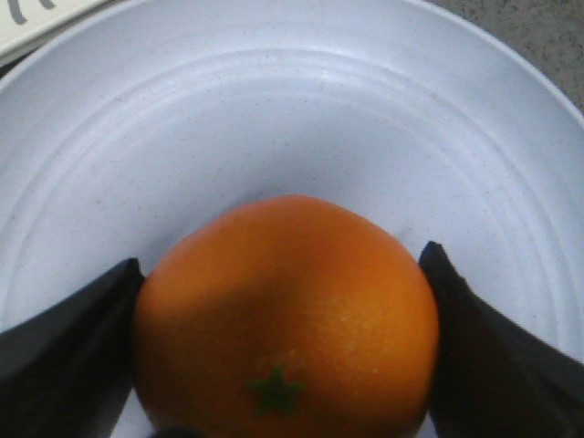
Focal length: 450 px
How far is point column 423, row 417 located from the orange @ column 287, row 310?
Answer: 3.8 cm.
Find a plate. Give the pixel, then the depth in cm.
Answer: column 292, row 109, 17.4 cm
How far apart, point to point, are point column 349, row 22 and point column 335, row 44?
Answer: 0.9 cm.
